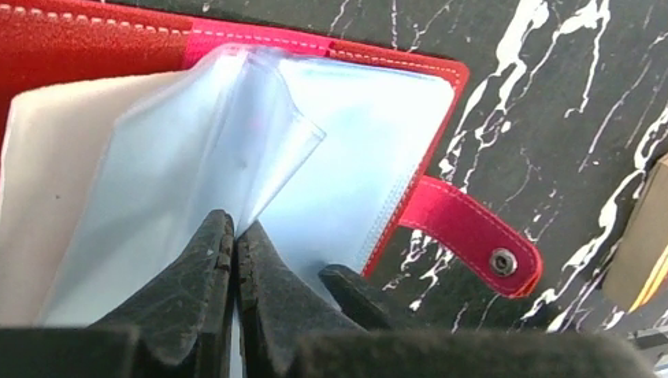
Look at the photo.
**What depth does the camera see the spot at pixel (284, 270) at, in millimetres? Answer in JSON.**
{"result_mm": 106}

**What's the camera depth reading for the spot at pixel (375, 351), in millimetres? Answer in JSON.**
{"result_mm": 34}

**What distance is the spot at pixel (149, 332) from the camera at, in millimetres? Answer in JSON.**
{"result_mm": 76}

